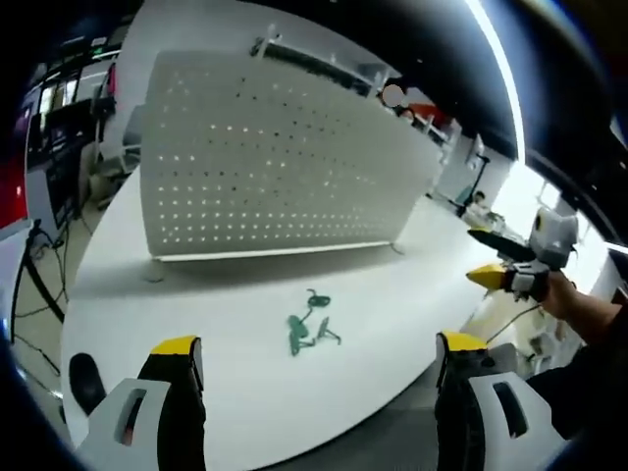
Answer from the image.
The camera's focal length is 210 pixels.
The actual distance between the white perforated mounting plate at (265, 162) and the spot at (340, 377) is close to 0.37 metres.
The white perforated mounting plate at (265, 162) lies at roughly 0.33 metres from the camera.
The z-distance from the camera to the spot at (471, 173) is 3.67 metres.
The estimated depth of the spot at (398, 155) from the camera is 0.46 metres.
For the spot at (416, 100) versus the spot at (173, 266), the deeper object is the spot at (416, 100).
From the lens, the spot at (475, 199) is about 3.67 metres away.
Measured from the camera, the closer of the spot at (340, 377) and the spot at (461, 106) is the spot at (340, 377).
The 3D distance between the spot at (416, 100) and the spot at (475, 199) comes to 2.52 metres.
